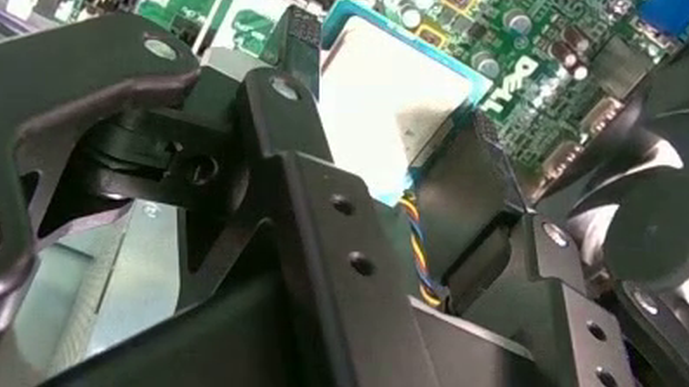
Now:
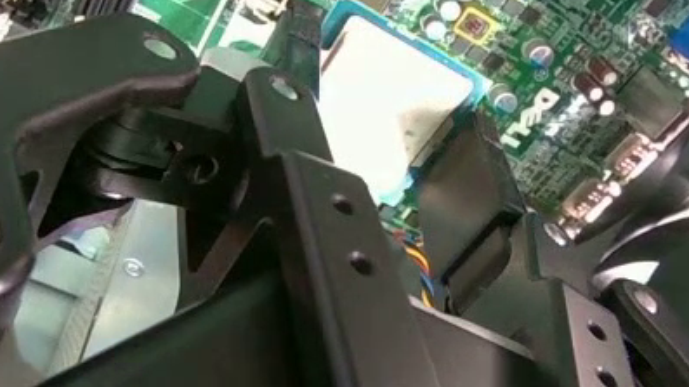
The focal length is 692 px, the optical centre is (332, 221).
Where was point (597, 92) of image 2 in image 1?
[572, 58]
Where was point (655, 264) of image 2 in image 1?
[615, 207]
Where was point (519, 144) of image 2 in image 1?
[502, 109]
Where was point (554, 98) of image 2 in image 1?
[533, 65]
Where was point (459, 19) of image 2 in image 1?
out of view
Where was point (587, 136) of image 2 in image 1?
[564, 101]
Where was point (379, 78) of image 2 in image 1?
moved
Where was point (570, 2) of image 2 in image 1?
out of view
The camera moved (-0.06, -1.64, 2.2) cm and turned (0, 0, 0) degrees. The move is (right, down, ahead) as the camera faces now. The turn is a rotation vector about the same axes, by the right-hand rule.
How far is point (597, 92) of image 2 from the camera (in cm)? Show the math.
Same point in image 1: (572, 58)
Lens distortion: small
Corrected for the turn = (572, 58) rotated by (0, 0, 0) degrees = (572, 58)
Shift in y = 58 - 92 = -34 px
Pixels from centre = 58 - 221 = -163 px
Depth = (focal length * move down - pixels from centre * move ahead) / shift = (692 * (-1.64) - (-163) * 2.2) / (-34) = (-1134.88 - (-358.6)) / (-34) = -776.28 / (-34) = 22.8 cm
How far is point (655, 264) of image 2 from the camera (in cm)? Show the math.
Same point in image 1: (615, 207)
Lens distortion: small
Corrected for the turn = (615, 207) rotated by (0, 0, 0) degrees = (615, 207)
Shift in y = 207 - 264 = -57 px
Pixels from centre = 207 - 221 = -14 px
Depth = (focal length * move down - pixels from centre * move ahead) / shift = (692 * (-1.64) - (-14) * 2.2) / (-57) = (-1134.88 - (-30.8)) / (-57) = -1104.08 / (-57) = 19.4 cm
